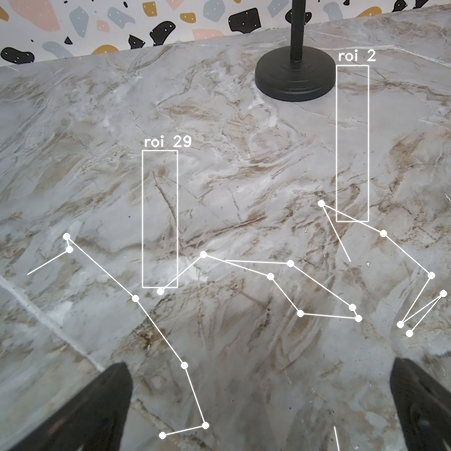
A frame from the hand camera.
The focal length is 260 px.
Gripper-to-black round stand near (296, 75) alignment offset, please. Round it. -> 2 in to the right / 4 in up
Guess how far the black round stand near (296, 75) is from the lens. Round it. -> 14 in
